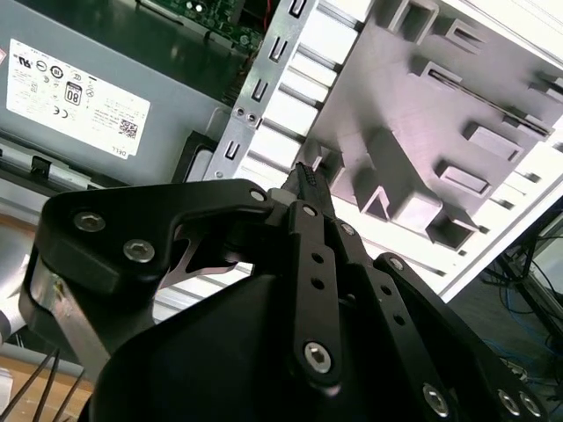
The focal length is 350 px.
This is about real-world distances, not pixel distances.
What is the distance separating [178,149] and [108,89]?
50mm

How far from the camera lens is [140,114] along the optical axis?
20.3cm

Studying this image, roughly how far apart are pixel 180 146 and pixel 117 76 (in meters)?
0.051

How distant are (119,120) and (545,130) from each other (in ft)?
1.209

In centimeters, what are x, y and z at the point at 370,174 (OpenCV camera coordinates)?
(9.7, -3.7, 37.6)

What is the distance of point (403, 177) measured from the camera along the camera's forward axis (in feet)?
0.876

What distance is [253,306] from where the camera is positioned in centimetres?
7.8

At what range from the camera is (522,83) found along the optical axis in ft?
1.070

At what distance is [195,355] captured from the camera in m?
0.061

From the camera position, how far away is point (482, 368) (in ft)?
0.273

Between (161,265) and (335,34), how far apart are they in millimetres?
307

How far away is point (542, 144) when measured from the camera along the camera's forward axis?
36.4cm

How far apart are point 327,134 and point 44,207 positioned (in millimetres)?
315

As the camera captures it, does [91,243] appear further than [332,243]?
No

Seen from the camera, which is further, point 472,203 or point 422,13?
point 472,203

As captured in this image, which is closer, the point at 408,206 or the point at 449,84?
the point at 408,206

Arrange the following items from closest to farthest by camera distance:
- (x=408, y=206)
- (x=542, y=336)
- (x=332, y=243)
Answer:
(x=332, y=243) → (x=408, y=206) → (x=542, y=336)

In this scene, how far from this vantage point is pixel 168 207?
0.091m

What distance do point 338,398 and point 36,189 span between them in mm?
228

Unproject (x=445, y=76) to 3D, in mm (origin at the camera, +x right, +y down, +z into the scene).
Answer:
(146, -117, 305)

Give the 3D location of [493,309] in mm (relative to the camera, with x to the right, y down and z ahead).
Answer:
(998, 471, 1619)

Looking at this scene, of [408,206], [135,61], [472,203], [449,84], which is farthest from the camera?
[472,203]

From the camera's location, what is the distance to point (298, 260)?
89 mm
